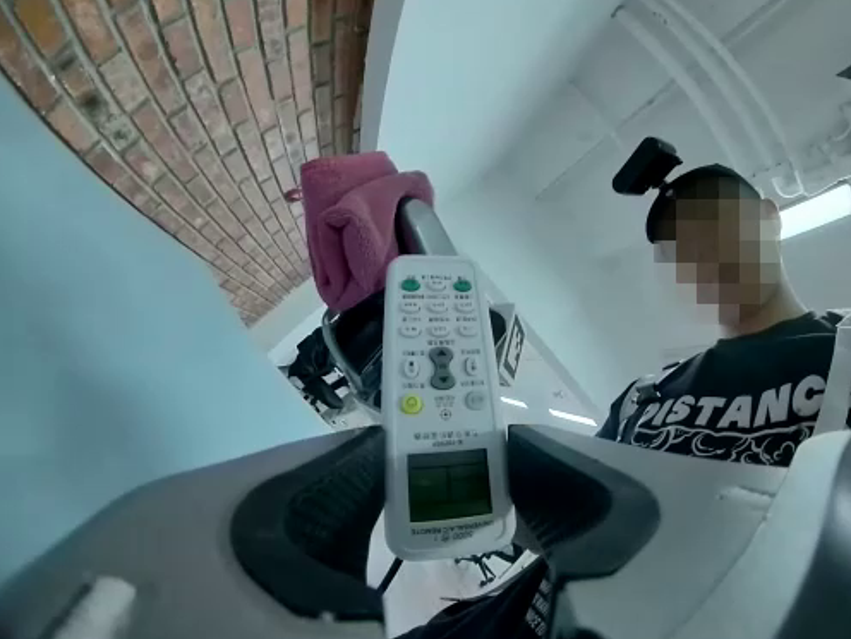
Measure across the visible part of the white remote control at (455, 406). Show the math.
Actual size ≈ 4.9 cm
Endpoints: (381, 408), (498, 405)
Size in the image = √((498 − 381)² + (408 − 405)²) = 117 px
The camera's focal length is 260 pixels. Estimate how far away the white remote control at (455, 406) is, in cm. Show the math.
Distance from the camera = focal length × actual size / size in the image = 260 × 4.9 / 117 = 10.9 cm
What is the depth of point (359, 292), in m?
0.136
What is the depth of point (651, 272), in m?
2.096
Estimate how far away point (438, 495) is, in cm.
9.0
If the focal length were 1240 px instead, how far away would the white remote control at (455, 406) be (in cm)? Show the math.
Distance from the camera = focal length × actual size / size in the image = 1240 × 4.9 / 117 = 51.9 cm
